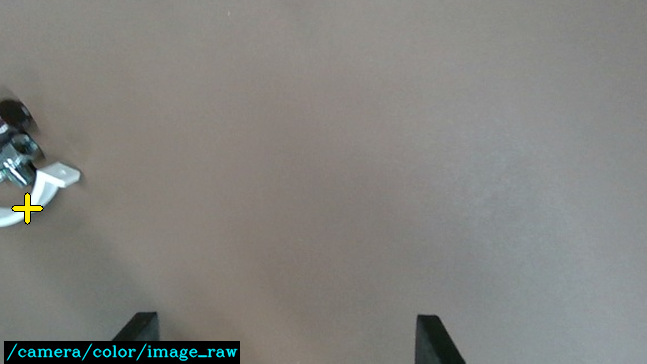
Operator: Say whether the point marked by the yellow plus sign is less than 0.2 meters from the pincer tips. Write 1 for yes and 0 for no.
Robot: 0
